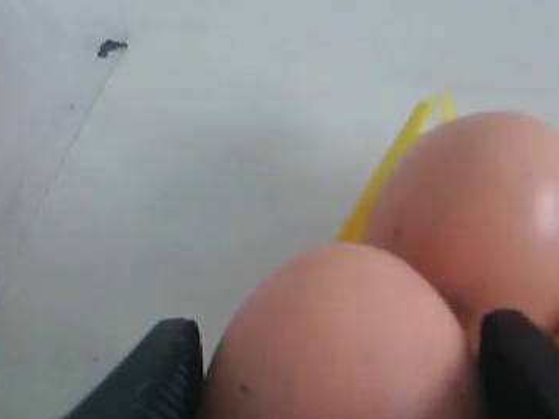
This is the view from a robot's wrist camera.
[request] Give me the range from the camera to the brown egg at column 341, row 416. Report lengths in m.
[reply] Around 0.093 meters.
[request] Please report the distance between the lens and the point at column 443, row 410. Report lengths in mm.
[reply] Around 96 millimeters.
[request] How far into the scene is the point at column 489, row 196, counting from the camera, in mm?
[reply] Maybe 124 millimeters.
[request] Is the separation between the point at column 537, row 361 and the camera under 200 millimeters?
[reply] Yep
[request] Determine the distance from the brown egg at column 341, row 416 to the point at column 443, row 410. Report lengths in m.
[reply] 0.013 meters or so.
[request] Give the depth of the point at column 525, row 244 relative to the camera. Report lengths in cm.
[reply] That's 12.1 centimeters.
